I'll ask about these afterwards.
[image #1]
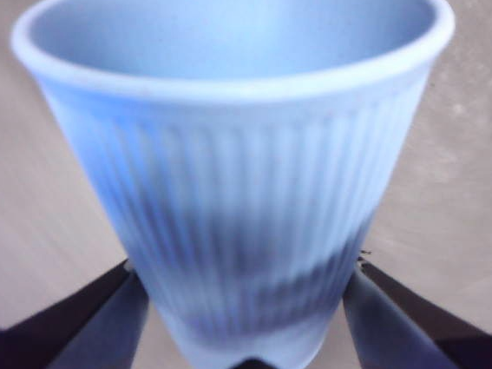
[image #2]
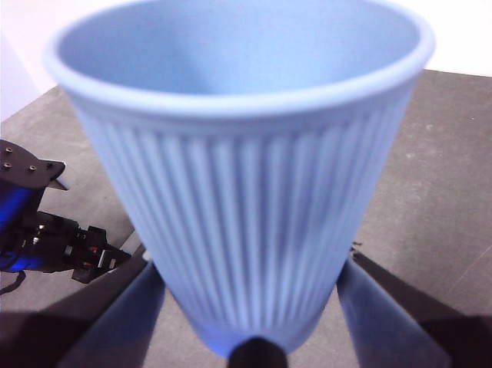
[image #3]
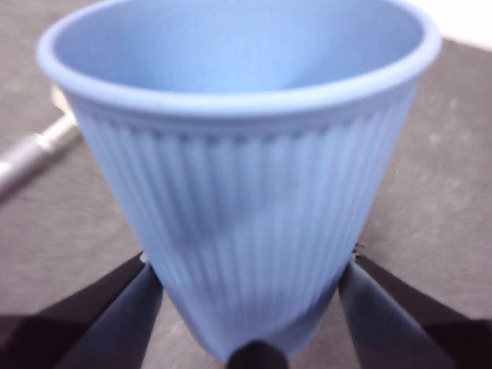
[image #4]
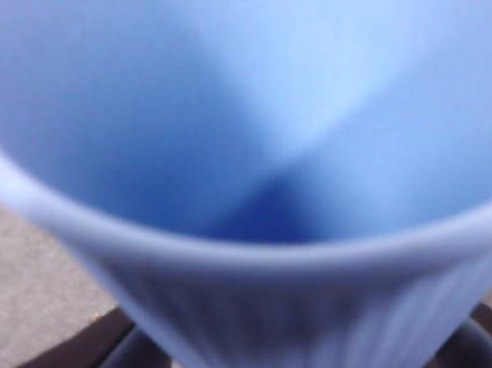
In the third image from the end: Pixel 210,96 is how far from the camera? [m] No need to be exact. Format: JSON {"answer_m": 0.11}
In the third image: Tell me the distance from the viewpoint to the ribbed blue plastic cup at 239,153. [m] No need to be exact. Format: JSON {"answer_m": 0.05}
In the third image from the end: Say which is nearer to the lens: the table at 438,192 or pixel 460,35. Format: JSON {"answer": "table at 438,192"}
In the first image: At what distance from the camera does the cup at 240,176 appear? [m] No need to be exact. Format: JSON {"answer_m": 0.06}
